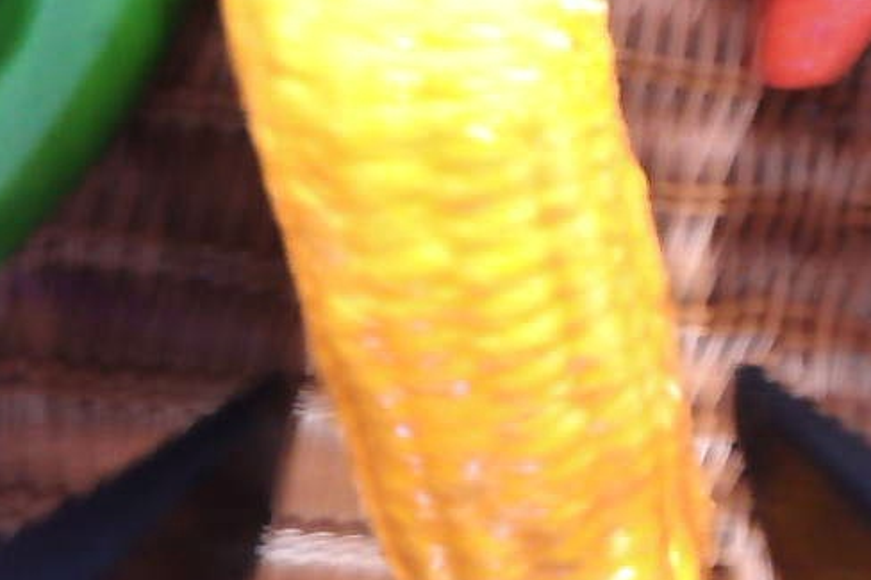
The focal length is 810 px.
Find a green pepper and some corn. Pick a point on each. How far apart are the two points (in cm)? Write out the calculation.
Green pepper: pixel (74, 34), depth: about 10.4 cm
Corn: pixel (466, 268), depth: about 9.8 cm
Difference across the image: about 5.8 cm
Depth difference = 10.4 - 9.8 = 0.6 cm
Total distance = sqrt(difference across the image^2 + depth difference^2) = sqrt(5.8^2 + 0.6^2) = 5.8 cm
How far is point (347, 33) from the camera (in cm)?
9.0
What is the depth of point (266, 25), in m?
0.09
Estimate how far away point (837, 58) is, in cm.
13.3
